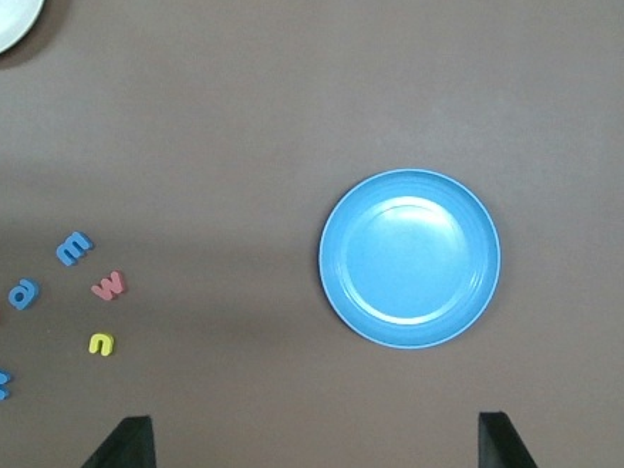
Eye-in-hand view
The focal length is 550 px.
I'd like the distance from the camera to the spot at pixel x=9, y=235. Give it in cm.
65.5 cm

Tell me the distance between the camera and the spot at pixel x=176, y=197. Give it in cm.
63.6 cm

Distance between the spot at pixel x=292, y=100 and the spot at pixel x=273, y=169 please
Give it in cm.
8.1 cm

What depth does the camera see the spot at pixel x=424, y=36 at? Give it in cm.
60.0 cm

